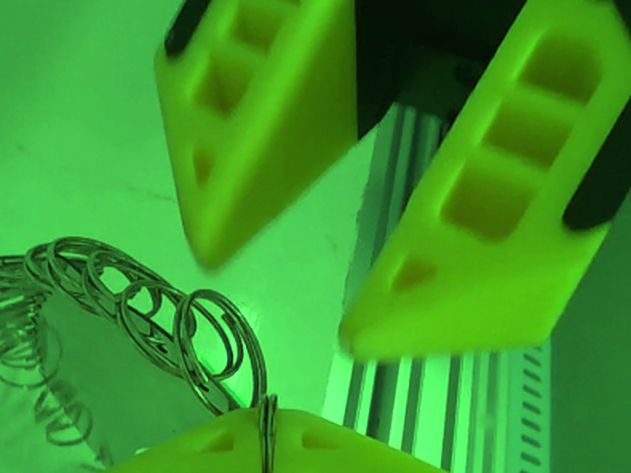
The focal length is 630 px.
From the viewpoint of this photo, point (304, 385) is 33 cm away.
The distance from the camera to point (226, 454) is 8 cm.
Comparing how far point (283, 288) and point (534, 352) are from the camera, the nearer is point (283, 288).
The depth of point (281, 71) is 11 cm.
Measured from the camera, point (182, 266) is 31 cm away.
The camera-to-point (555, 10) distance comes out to 10 cm.
